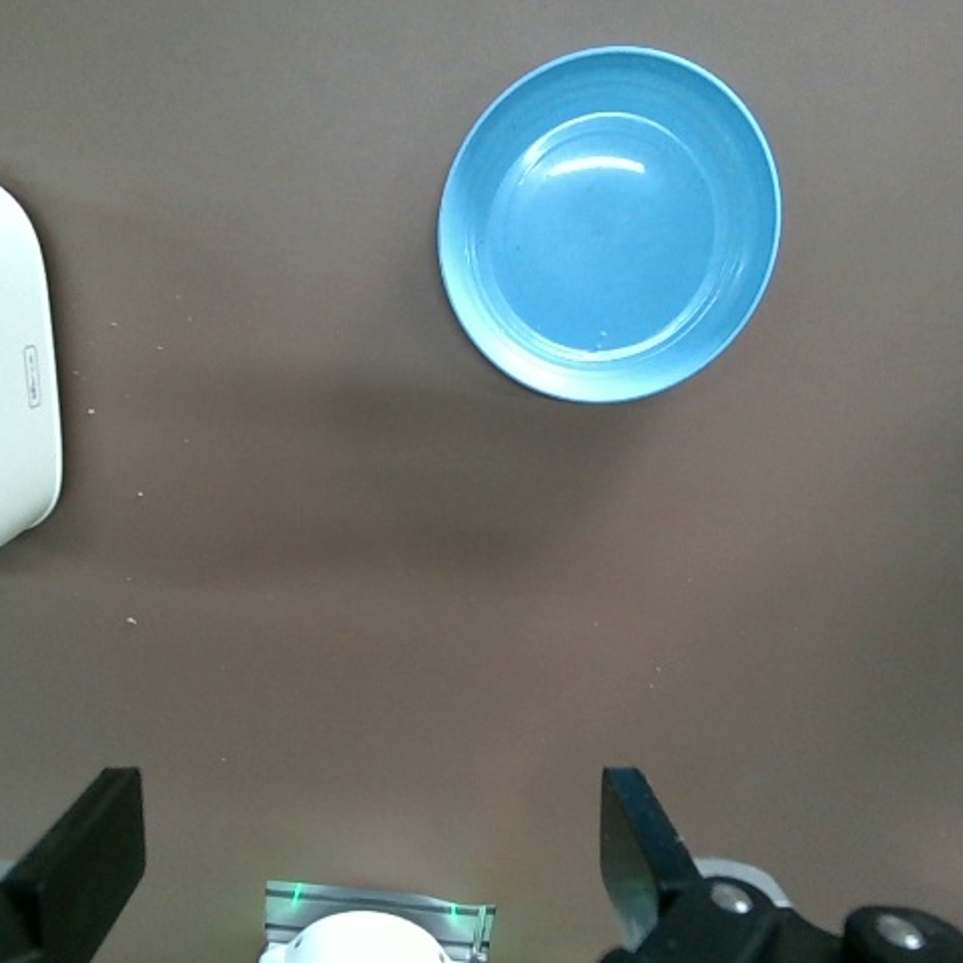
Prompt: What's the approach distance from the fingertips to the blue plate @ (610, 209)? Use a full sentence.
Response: The approach-axis offset between the TCP and the blue plate is 322 mm.

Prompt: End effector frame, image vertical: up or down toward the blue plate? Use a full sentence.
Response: In the wrist camera frame, the gripper points at the blue plate by going up.

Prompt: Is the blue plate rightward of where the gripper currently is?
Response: Yes.

